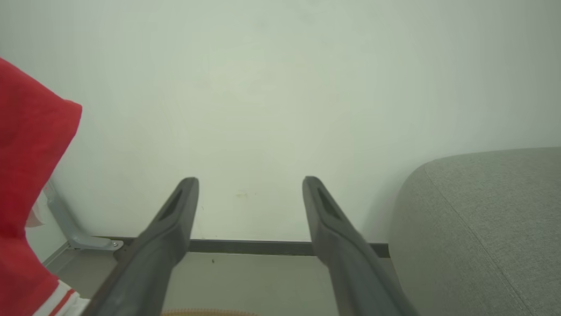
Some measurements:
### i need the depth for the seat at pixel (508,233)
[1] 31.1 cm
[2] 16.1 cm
1

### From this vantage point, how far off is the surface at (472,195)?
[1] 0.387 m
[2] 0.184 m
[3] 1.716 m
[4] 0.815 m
1

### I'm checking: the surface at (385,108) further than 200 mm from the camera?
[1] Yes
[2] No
1

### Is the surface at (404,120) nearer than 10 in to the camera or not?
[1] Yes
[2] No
2

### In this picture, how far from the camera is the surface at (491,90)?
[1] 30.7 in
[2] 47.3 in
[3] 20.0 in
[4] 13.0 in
3

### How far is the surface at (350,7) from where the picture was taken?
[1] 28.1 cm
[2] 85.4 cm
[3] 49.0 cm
3

